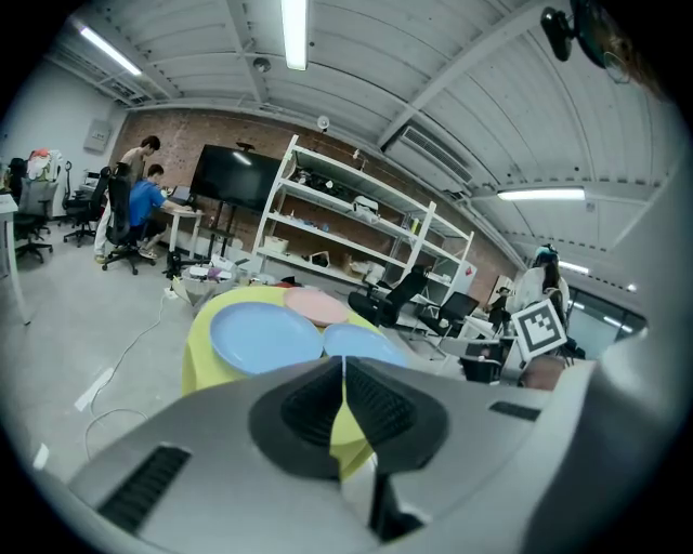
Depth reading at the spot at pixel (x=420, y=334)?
2.52 m

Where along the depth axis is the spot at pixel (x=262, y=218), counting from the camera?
1.66 m

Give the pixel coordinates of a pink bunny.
I don't see any pink bunny in this image.

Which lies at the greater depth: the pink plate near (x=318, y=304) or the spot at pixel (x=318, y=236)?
The spot at pixel (x=318, y=236)

